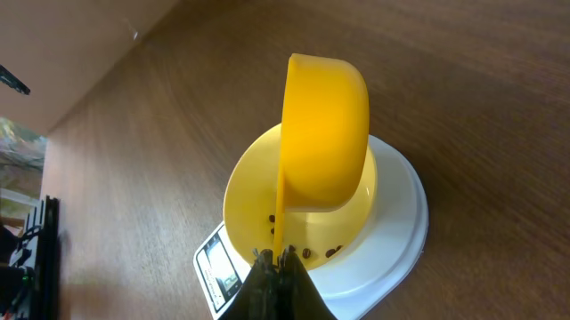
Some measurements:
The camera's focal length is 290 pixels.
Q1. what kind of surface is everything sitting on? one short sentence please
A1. it's a brown surface with a wood-grain look.

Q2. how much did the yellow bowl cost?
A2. can't tell from the photo

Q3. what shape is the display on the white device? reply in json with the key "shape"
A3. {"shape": "rectangular"}

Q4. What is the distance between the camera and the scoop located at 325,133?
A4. 9.8 cm

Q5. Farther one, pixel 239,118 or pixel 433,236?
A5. pixel 239,118

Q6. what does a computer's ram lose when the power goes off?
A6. the data stored in it

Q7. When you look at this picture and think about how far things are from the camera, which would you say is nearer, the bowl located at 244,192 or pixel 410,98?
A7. the bowl located at 244,192

